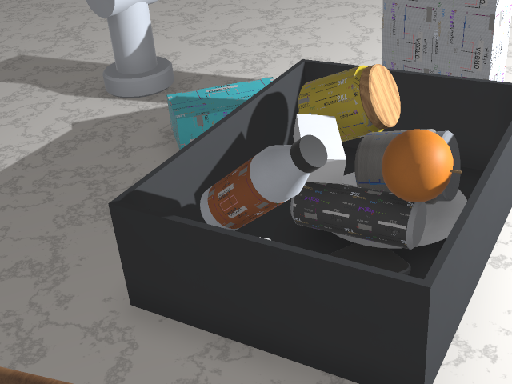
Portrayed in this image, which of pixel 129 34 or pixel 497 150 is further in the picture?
pixel 129 34

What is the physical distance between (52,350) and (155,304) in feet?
0.340

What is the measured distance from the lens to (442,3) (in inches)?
35.86

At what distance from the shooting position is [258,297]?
580 mm

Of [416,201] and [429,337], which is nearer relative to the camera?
[429,337]

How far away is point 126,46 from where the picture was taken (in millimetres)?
1139

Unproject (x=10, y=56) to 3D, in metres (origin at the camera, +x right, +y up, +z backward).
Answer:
(-0.515, 0.284, -1.420)

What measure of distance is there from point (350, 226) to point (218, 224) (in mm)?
137

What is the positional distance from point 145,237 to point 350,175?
12.30 inches

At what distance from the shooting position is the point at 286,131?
0.897 metres

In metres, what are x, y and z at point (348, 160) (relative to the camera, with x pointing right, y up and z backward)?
(0.123, 0.042, -0.902)

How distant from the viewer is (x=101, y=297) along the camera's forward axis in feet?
2.286

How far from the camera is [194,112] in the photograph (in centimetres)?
94.5

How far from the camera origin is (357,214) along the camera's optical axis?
0.684 m

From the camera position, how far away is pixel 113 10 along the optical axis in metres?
1.084

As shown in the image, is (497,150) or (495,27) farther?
(495,27)

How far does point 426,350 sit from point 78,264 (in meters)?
0.404

